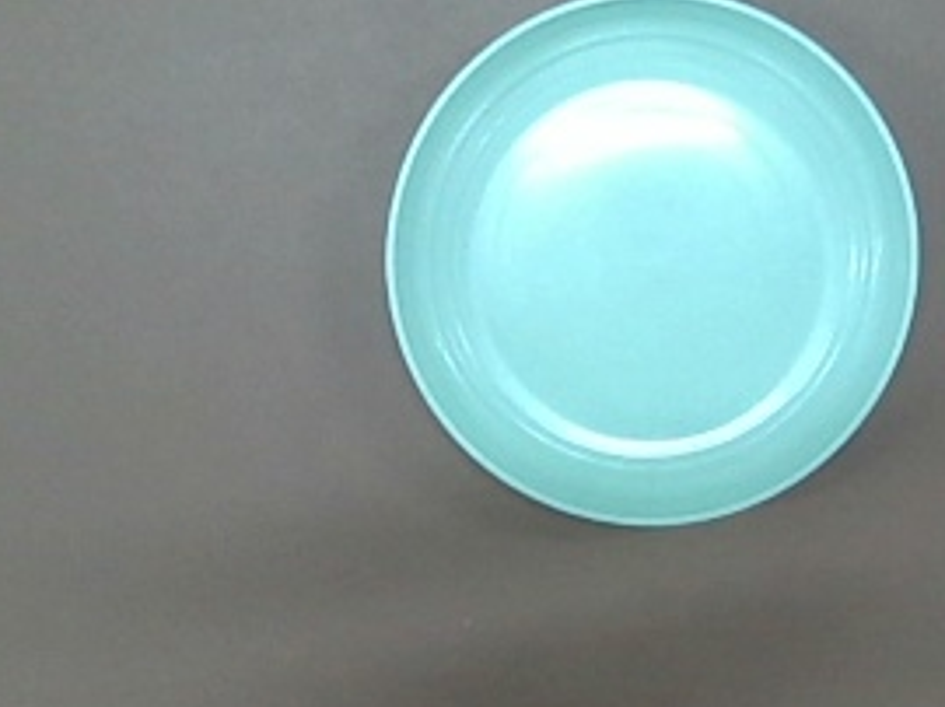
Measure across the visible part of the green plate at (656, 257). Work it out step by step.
Physical size ≈ 19.7 cm
Edge pixels: (386, 259), (918, 259)
Apparent size = 918 − 386 = 532 px
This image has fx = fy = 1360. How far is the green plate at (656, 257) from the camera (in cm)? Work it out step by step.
Distance from the camera = focal length × physical size ÷ apparent size = 1360 × 19.7 ÷ 532 = 50.4 cm
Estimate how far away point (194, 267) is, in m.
0.522
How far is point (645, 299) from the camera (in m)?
0.521
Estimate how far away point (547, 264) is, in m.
0.518
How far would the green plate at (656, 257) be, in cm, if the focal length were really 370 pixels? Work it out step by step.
Distance from the camera = focal length × physical size ÷ apparent size = 370 × 19.7 ÷ 532 = 13.7 cm
